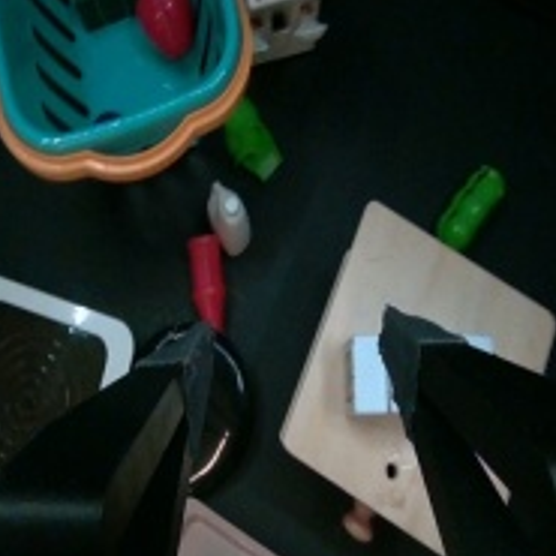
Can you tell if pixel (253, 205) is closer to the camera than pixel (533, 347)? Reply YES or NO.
NO
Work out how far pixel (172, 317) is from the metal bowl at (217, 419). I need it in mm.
87 mm
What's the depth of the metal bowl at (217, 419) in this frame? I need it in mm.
413 mm
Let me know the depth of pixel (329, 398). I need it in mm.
332 mm
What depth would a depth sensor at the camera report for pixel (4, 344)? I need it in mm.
410 mm
